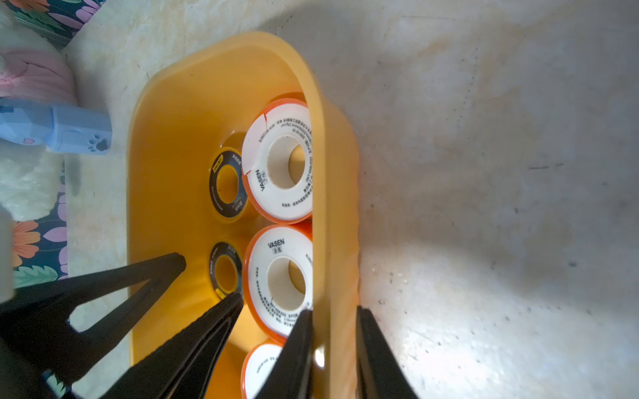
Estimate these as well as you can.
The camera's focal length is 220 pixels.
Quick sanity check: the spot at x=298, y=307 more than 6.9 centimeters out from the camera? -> yep
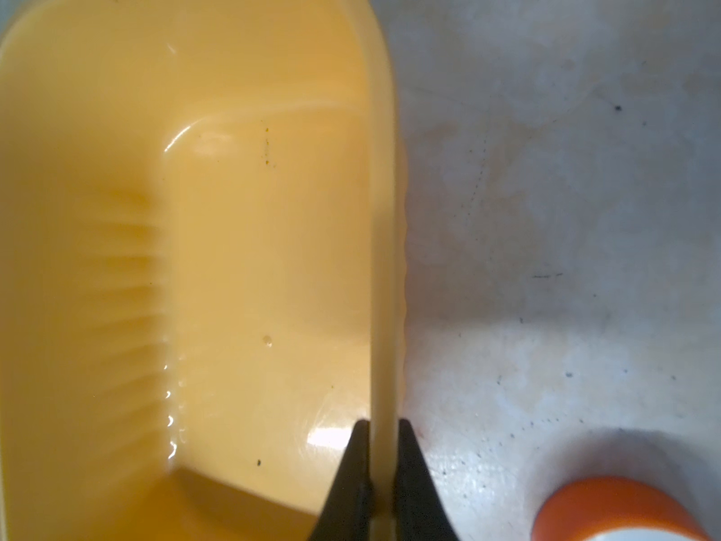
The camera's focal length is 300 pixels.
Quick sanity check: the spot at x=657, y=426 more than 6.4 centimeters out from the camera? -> yep
